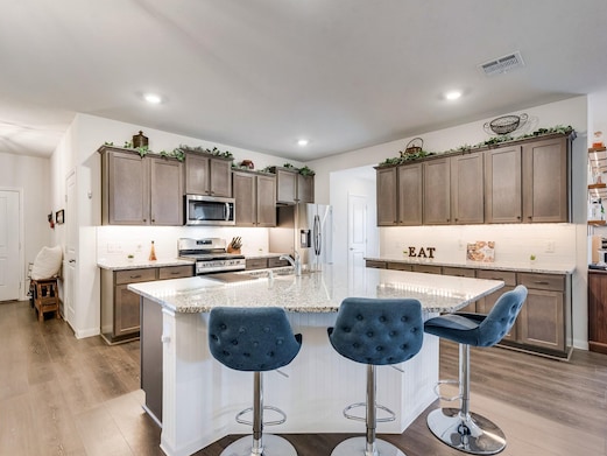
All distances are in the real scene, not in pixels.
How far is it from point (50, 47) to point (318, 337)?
3014 mm

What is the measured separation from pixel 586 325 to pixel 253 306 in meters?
3.79

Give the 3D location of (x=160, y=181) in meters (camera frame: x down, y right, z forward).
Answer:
(-0.62, -1.91, 4.35)

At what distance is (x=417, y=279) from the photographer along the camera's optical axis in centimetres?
250

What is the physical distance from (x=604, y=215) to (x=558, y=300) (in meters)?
2.94

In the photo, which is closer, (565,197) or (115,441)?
(115,441)

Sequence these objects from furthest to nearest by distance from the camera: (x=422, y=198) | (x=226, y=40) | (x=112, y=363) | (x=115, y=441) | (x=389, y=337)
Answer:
(x=422, y=198) → (x=112, y=363) → (x=226, y=40) → (x=115, y=441) → (x=389, y=337)

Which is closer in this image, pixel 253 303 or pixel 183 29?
pixel 253 303

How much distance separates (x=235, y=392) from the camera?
2.05 metres

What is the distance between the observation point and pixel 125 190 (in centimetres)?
403

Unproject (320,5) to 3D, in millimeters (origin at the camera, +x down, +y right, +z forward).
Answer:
(-1415, 113, 2069)

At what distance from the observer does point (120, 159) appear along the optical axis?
4.00 metres

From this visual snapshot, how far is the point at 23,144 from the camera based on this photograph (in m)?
5.38

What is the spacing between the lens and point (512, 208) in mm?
3731

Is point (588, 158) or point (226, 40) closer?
point (226, 40)

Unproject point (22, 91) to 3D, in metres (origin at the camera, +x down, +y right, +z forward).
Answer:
(-1.40, -2.89, 3.39)

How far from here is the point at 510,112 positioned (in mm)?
3858

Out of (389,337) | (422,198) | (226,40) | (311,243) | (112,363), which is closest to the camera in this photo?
(389,337)

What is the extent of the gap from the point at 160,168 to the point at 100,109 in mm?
916

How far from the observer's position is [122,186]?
4.01 meters

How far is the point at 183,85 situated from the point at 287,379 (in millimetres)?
2849

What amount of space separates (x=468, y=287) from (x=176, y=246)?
4.01m

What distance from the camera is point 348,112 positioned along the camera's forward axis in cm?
390
